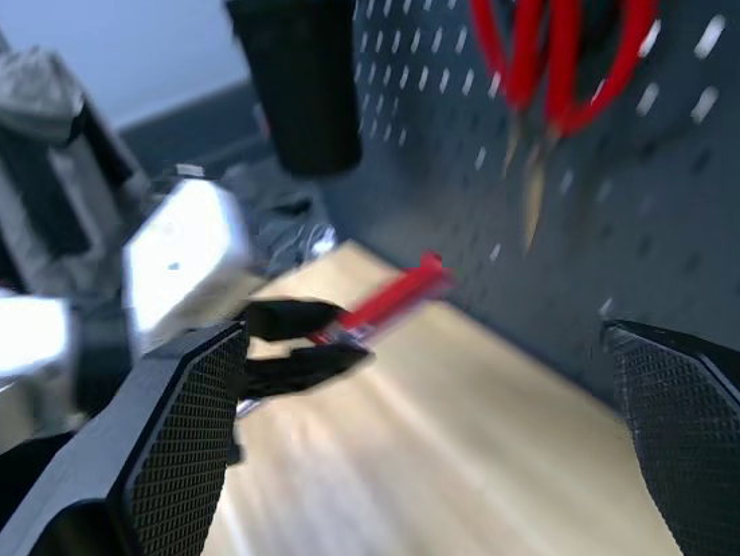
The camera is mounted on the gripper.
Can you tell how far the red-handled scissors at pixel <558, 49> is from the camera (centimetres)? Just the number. 21.6
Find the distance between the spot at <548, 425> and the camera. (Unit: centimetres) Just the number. 34.8
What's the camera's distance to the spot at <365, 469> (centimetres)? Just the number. 36.1
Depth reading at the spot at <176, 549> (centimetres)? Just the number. 6.9
